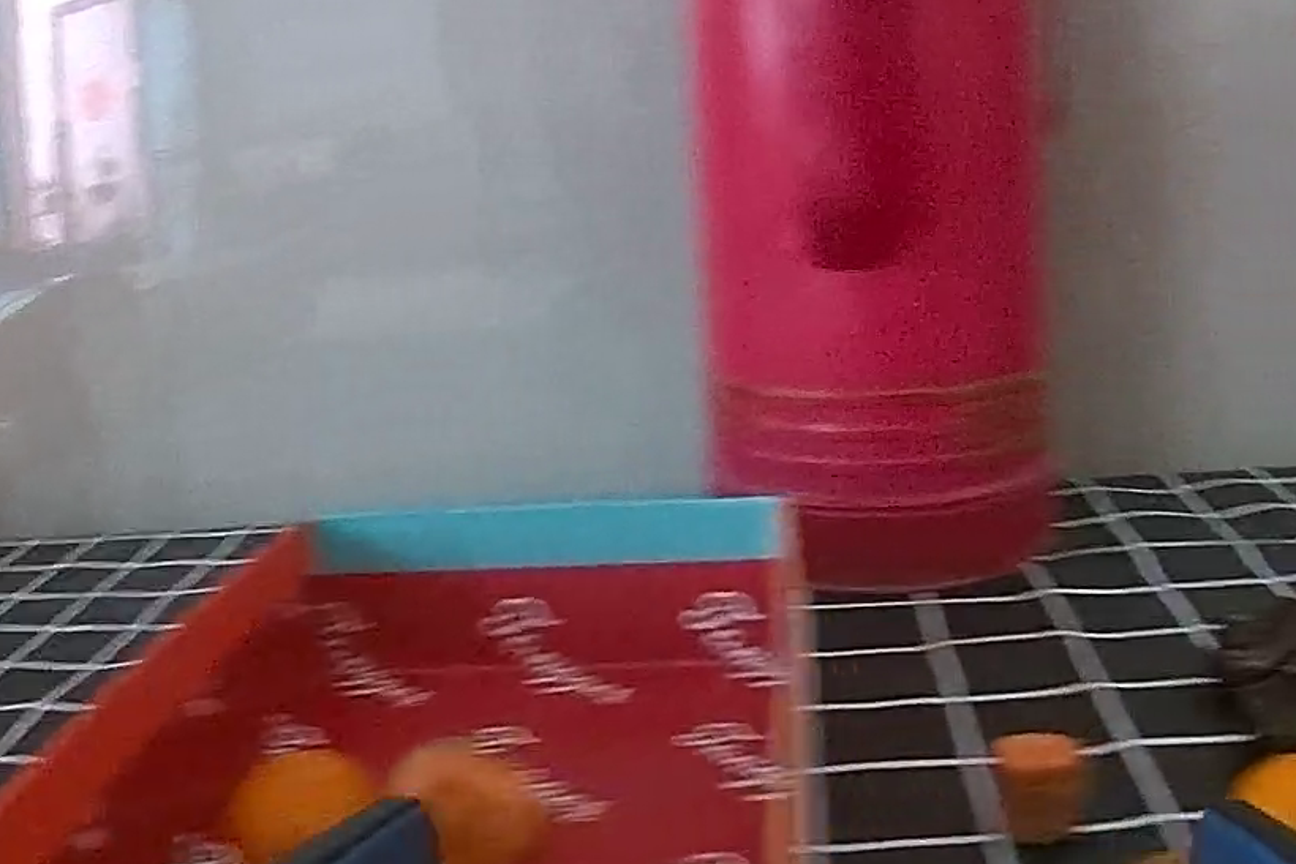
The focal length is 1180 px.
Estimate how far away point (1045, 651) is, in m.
0.388
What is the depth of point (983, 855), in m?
0.281
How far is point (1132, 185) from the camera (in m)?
0.546
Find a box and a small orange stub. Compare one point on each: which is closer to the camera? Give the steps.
Box: at (609, 646), depth ≈ 38.1 cm
Small orange stub: at (1039, 768), depth ≈ 27.9 cm
Depths: 27.9 < 38.1
Closer: small orange stub
